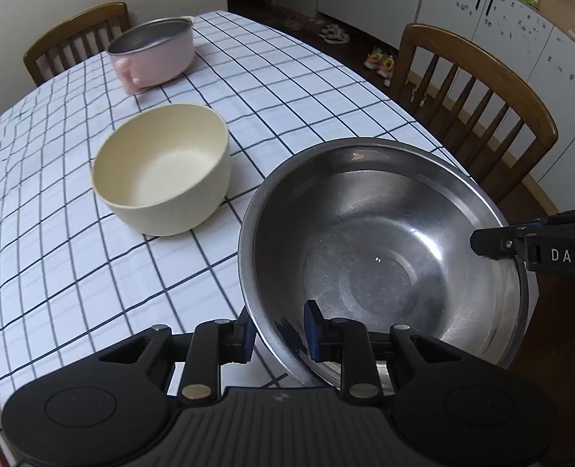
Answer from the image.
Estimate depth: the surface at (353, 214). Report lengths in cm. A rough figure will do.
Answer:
20 centimetres
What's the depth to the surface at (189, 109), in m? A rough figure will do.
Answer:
0.22 metres
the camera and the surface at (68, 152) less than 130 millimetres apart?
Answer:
No
